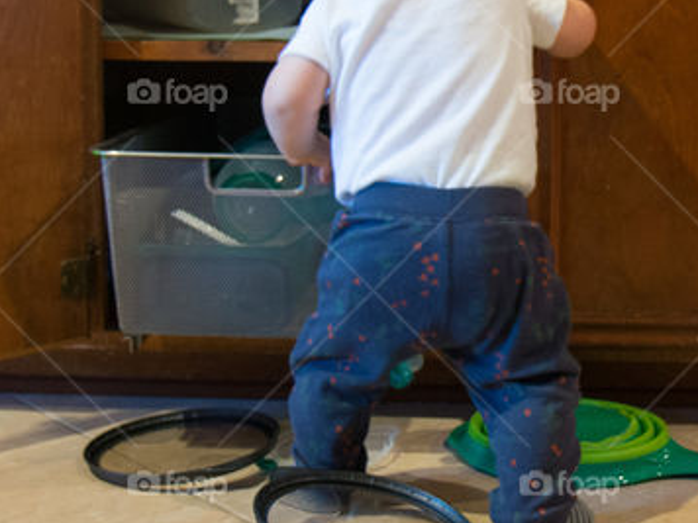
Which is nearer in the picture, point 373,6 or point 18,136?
point 373,6

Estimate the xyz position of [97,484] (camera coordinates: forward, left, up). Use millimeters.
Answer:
(1646, 270, -241)

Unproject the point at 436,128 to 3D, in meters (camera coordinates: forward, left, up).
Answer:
(1.45, -0.09, 0.13)

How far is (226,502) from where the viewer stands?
1584 mm

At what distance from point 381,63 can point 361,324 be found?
0.87 ft

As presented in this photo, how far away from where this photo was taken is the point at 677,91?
5.51 ft

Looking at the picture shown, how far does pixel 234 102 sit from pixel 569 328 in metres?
0.86

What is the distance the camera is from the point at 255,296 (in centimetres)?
175

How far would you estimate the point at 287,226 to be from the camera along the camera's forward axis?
1.73 metres

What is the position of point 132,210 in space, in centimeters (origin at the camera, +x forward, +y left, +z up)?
(174, 25, 6)

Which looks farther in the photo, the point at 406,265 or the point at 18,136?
the point at 18,136

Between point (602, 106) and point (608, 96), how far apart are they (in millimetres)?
14

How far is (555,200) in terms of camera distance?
172cm

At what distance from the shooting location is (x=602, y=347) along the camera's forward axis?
1752 mm

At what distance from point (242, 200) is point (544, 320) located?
43cm

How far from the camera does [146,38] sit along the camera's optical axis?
1.79 metres

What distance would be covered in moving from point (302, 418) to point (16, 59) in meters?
0.56

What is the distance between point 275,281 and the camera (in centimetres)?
175

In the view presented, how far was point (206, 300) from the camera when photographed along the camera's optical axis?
176 centimetres

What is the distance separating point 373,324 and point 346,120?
21 cm

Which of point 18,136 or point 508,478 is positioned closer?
point 508,478
